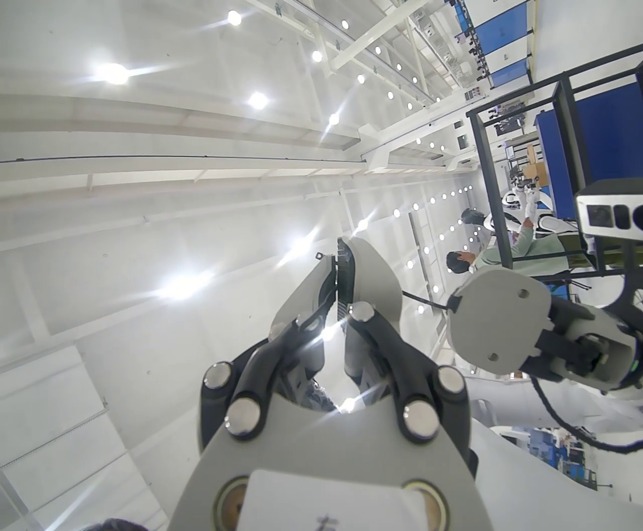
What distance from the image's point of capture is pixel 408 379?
0.07 meters

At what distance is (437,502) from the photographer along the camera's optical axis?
45 mm

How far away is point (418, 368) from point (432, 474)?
1.01 inches

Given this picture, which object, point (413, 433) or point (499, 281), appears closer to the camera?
point (413, 433)

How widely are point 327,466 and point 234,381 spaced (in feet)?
0.12

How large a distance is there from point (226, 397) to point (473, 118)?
133.3 centimetres

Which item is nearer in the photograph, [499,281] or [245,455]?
[245,455]

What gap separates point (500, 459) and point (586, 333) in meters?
0.32

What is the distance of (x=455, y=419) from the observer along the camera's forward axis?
0.202 feet

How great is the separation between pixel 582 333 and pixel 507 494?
29.9cm

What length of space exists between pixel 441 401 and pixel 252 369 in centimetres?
5.5

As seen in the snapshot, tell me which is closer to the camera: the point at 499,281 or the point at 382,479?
the point at 382,479

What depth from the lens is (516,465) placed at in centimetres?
31.0

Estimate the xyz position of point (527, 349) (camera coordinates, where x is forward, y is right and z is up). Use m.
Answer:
(0.133, 0.111, -0.054)

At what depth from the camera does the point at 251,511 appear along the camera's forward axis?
0.142ft

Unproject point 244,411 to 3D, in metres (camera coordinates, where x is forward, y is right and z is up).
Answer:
(0.060, -0.022, -0.041)

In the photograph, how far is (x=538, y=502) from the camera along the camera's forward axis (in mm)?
260

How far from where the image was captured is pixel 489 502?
0.26 meters

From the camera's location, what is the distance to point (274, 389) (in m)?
0.07

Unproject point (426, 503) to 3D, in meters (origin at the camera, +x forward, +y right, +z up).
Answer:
(0.045, 0.019, -0.050)

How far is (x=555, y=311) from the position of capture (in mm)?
133
